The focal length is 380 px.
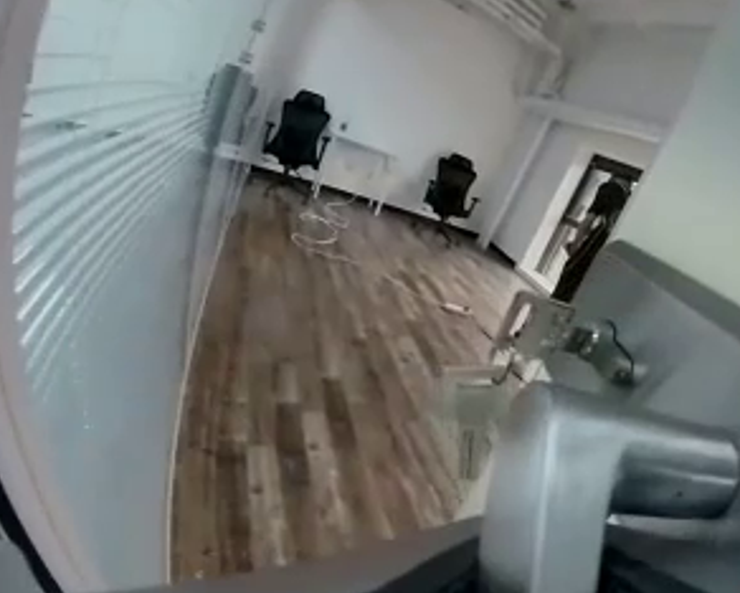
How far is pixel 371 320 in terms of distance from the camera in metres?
2.377

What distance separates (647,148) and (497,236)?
2.376 metres

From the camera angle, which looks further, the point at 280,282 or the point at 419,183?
the point at 419,183

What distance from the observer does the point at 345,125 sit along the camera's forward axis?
471.1 cm

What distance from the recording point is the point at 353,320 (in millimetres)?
2317

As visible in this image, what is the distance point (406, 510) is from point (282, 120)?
14.095ft

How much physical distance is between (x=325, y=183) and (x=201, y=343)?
3.549m

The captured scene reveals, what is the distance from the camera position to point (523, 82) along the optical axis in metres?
4.566

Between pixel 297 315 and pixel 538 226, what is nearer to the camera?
pixel 297 315

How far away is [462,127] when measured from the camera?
4.807 m

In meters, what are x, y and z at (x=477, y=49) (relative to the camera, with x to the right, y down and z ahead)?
(1.134, -3.199, 4.388)

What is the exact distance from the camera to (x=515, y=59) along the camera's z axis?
4446 mm

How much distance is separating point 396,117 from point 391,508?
4573 mm

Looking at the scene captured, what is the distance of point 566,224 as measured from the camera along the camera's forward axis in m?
4.143

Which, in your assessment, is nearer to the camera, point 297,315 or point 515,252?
point 297,315

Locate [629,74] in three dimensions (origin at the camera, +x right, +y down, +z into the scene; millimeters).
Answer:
(2551, -2532, 3171)

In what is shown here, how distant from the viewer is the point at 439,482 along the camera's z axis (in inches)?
52.47

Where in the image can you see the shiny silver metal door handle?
(568, 503)
